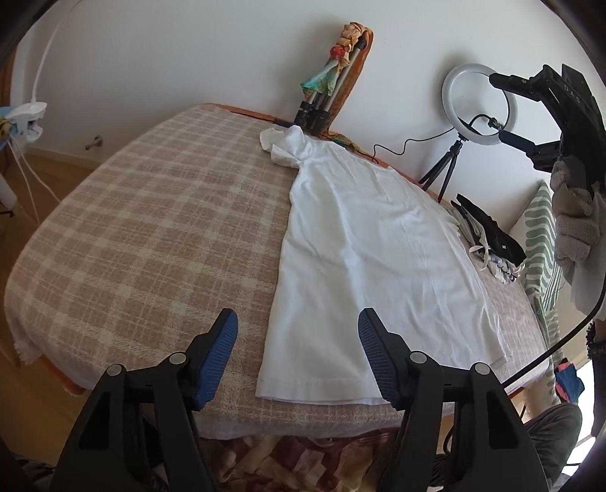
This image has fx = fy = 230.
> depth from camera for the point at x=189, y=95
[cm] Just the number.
51.2
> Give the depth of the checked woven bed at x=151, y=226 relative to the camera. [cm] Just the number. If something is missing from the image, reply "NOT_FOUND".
18.9
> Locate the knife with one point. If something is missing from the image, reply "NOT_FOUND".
NOT_FOUND
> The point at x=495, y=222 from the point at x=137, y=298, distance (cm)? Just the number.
84.0
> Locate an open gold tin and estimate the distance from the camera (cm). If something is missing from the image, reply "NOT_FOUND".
NOT_FOUND
